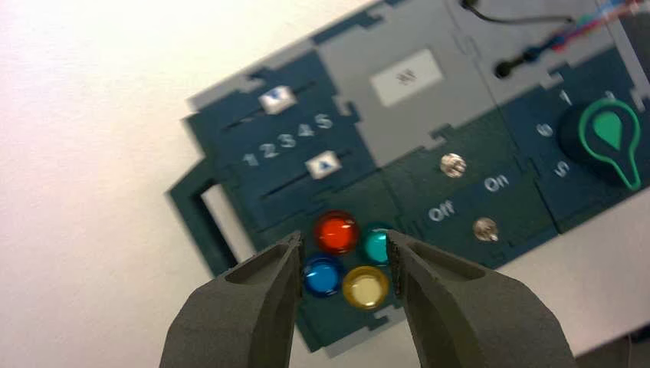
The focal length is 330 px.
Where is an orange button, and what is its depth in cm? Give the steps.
Location: (337, 229)
Edges: (328, 212), (346, 252)
Apparent size = √((346 − 328)² + (252 − 212)²) = 44 px
Actual size ≈ 3.1 cm
Depth = focal length × actual size / apparent size = 330 × 3.1 / 44 = 23.2 cm
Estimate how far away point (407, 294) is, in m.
0.12
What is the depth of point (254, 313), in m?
0.07
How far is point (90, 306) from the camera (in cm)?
32.4
